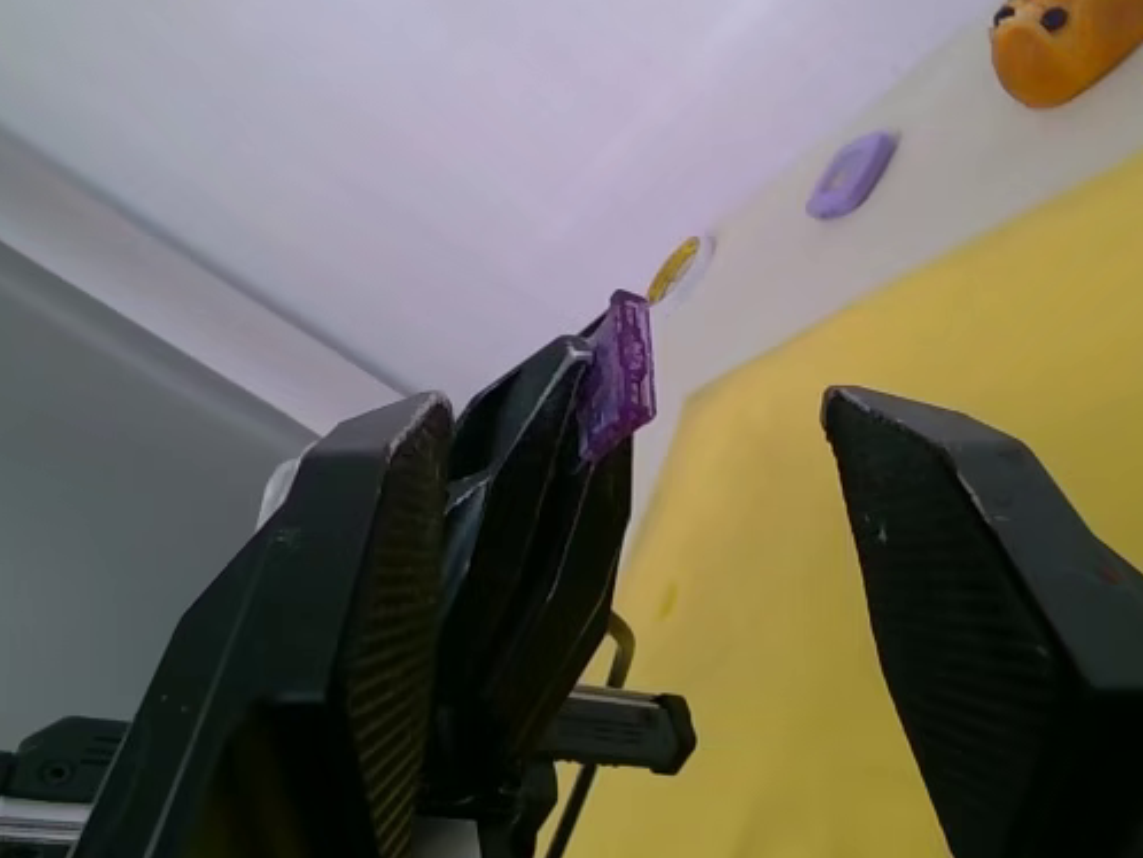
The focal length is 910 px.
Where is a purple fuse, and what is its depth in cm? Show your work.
Pixel: (616, 398)
Edges: (616, 292), (616, 446)
Size in the image = 446 − 292 = 154 px
Actual size ≈ 1.9 cm
Distance = focal length × actual size ÷ size in the image = 910 × 1.9 ÷ 154 = 11.2 cm
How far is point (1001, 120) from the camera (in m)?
0.519
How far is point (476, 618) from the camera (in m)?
0.117
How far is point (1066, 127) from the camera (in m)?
0.457
